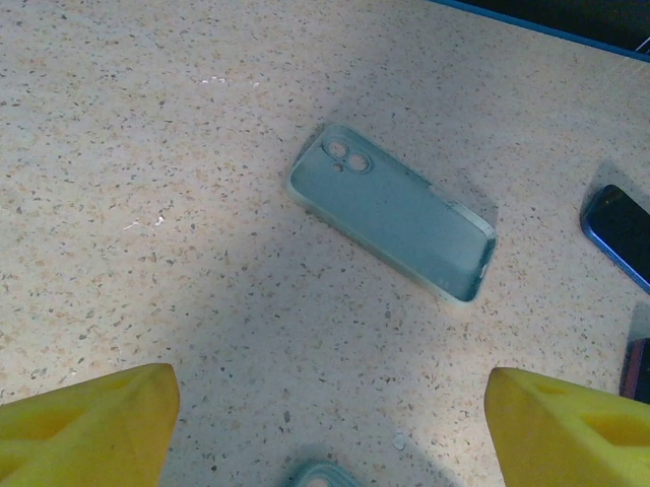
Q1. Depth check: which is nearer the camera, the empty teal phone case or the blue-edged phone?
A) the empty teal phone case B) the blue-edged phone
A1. A

